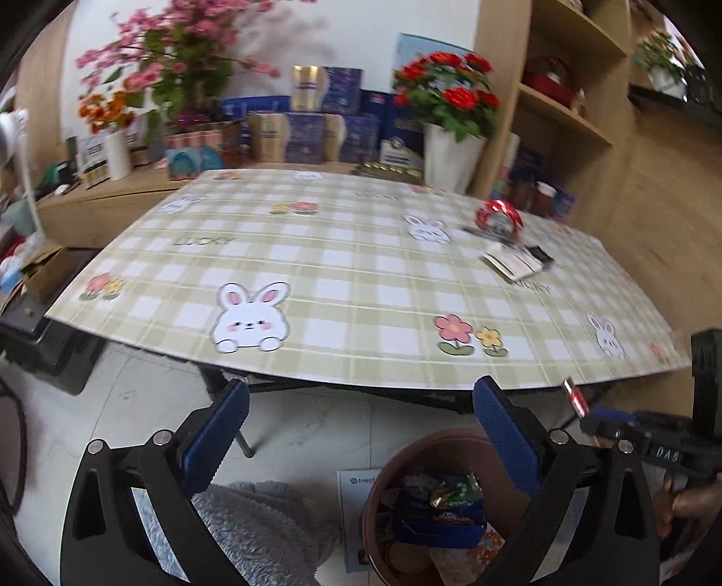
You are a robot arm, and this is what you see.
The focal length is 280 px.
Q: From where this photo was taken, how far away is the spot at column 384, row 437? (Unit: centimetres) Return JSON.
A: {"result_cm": 64.5}
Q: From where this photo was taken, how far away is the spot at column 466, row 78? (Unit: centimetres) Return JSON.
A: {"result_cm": 45.1}
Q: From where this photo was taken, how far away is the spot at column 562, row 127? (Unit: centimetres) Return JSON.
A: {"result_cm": 70.4}
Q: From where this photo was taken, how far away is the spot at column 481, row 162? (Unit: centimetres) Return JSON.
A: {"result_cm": 67.2}
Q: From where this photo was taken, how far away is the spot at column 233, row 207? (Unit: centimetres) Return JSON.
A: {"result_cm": 42.4}
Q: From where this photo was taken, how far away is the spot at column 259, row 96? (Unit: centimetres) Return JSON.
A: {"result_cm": 78.3}
